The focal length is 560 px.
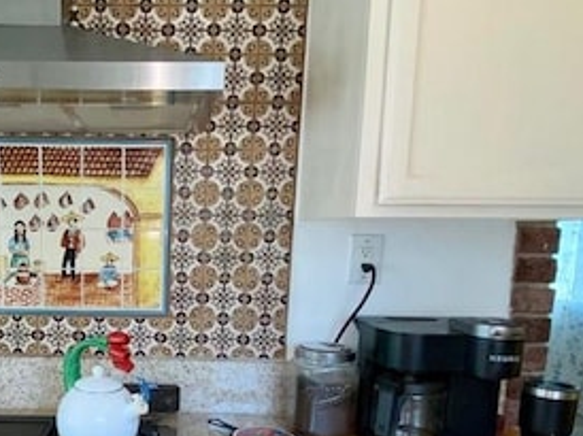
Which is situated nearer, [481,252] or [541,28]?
[541,28]

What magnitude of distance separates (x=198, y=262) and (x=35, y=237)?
1.52 feet

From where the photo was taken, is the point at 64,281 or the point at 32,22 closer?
the point at 32,22

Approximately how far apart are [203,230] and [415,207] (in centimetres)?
57

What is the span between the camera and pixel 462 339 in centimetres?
137

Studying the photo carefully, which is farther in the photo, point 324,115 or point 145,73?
point 324,115

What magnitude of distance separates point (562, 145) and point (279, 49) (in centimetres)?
70

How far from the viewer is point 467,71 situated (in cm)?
130

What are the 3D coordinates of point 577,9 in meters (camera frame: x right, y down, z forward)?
(0.51, -0.37, 1.36)

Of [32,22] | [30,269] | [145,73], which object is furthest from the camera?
[30,269]

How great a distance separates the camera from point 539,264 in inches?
69.9

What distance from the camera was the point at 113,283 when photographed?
1497mm

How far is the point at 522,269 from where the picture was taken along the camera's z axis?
69.4 inches

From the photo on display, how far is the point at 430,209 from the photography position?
1.28 m

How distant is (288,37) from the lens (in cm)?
164

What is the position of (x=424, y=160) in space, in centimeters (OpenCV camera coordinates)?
(24, -10, 127)

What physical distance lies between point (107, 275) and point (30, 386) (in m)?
0.39

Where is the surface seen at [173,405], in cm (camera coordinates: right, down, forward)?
(-32, 51, 146)

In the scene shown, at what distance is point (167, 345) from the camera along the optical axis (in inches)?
60.2

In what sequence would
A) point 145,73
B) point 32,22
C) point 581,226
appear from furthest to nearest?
point 581,226, point 32,22, point 145,73

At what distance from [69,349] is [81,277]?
0.77ft

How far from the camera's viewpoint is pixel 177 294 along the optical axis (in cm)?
154

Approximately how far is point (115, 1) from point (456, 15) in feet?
2.70
